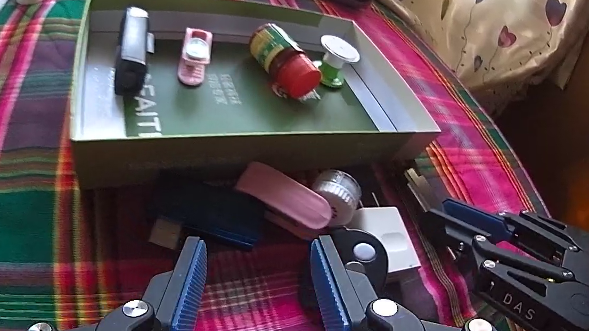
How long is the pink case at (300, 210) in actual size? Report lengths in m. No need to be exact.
Best guess, 0.05 m.
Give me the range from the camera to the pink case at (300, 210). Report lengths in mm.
About 152 mm.
